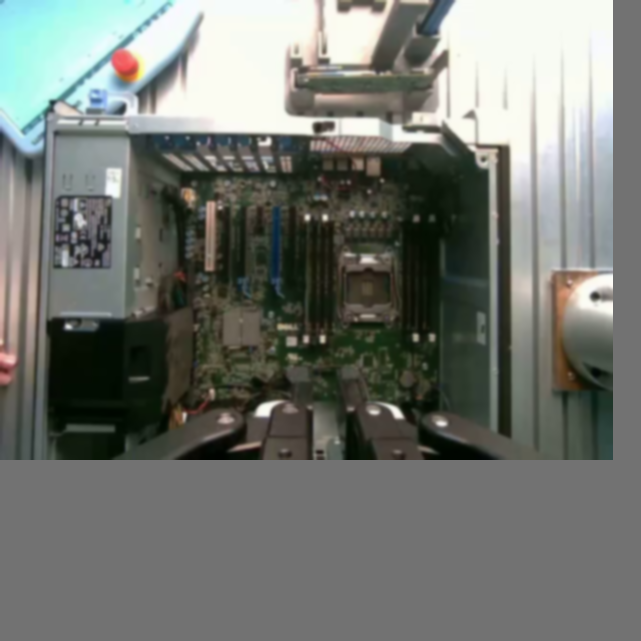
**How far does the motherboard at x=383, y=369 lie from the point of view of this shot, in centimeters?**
About 22.7 cm.

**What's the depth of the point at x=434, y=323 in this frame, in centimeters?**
About 22.9 cm.

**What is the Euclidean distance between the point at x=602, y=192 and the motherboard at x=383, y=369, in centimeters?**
About 17.8 cm.

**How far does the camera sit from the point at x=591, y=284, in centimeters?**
About 23.0 cm.

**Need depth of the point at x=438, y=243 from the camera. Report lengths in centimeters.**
About 23.2 cm.

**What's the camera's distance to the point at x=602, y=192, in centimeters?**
About 23.7 cm.

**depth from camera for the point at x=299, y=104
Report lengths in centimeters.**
About 23.0 cm.

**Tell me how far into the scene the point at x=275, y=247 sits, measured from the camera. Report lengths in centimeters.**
About 23.0 cm.

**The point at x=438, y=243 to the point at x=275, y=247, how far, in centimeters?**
About 9.9 cm.

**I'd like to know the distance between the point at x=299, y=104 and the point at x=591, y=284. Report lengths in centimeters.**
About 21.1 cm.

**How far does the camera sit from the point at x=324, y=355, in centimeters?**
About 22.7 cm.

